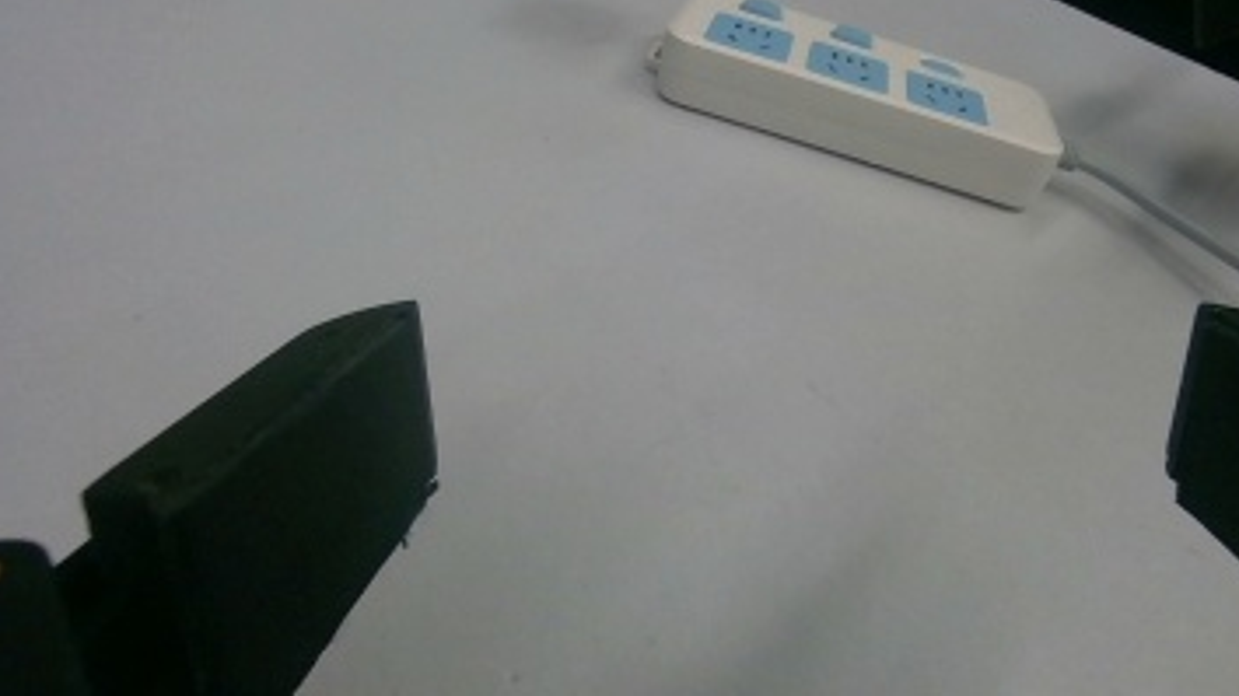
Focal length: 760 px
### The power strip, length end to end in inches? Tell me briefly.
The estimated length of the power strip is 6.4 inches.

